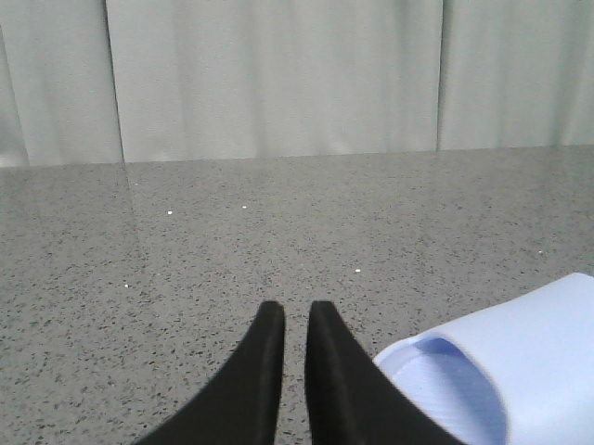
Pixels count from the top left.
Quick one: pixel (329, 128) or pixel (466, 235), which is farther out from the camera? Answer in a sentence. Between pixel (329, 128) and pixel (466, 235), the one that lies farther from the camera is pixel (329, 128).
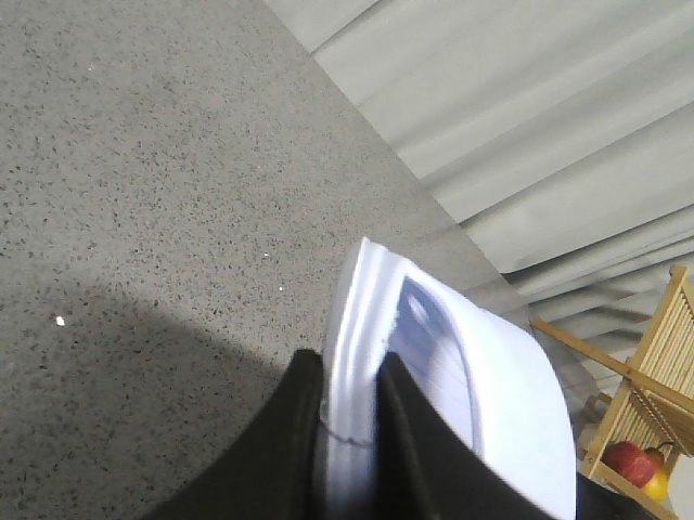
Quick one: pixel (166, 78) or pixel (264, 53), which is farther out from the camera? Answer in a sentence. Between pixel (166, 78) and pixel (264, 53), the one that lies farther from the camera is pixel (264, 53).
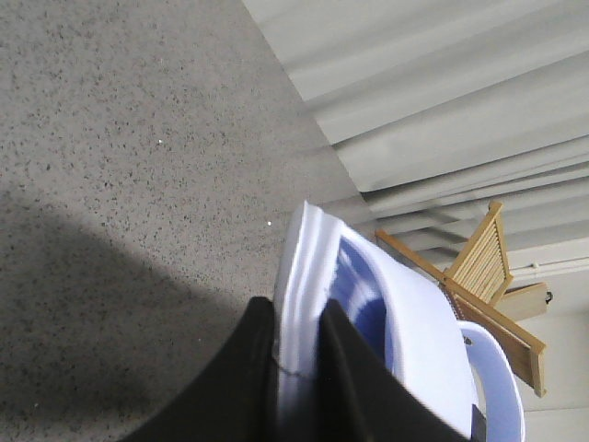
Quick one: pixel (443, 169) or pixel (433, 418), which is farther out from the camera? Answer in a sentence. Between pixel (443, 169) and pixel (433, 418), the one that lies farther from the camera is pixel (443, 169).
